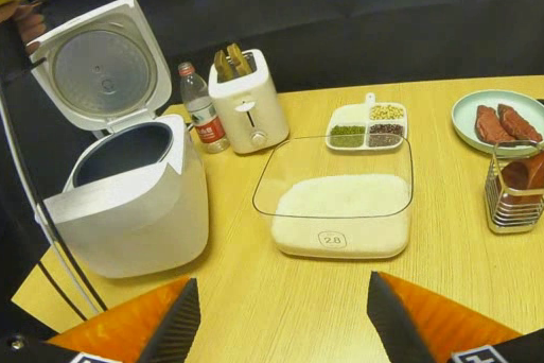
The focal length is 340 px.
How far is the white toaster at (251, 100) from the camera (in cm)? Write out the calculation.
Actual size ≈ 11.5 cm
Opposite edges: (217, 112), (276, 92)
Apparent size = √((276 - 217)² + (112 - 92)²) = 62 px
Distance from the camera = focal length · actual size / apparent size = 340 · 11.5 / 62 = 63.1 cm
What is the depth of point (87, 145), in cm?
102.8
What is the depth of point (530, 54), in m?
0.686
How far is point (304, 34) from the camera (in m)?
0.822
